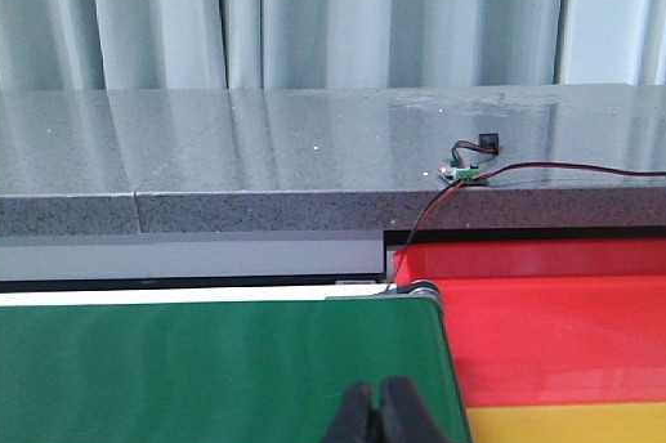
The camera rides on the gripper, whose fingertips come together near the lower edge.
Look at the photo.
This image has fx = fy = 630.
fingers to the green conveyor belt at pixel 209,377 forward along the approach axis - 20 cm.
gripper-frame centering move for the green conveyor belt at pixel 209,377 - Left by 9 cm, down by 11 cm.
